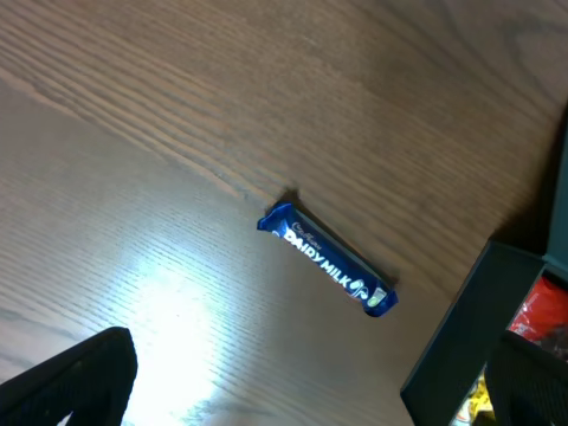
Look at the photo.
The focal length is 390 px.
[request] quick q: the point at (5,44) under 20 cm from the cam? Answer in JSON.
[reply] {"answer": false}
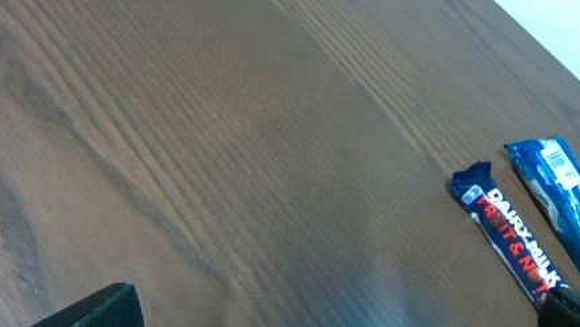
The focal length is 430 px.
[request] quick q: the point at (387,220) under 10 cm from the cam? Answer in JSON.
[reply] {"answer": false}
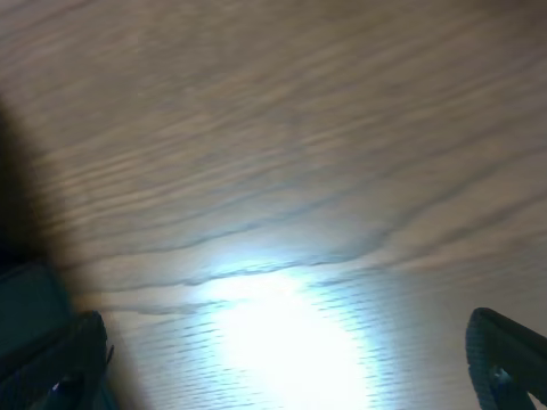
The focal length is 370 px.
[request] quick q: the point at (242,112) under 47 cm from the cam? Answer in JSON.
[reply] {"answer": true}
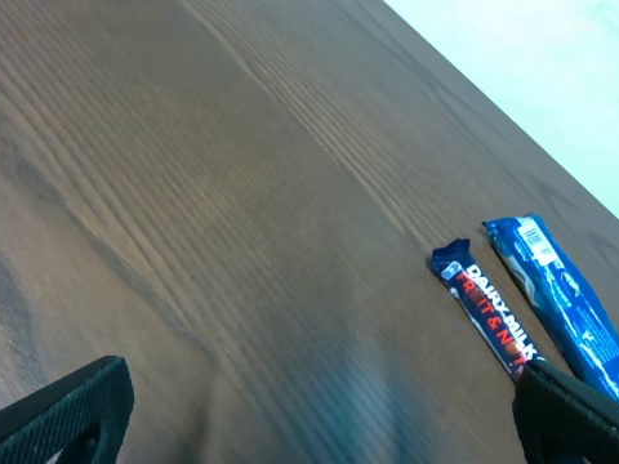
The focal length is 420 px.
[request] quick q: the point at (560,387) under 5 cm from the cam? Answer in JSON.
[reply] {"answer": false}
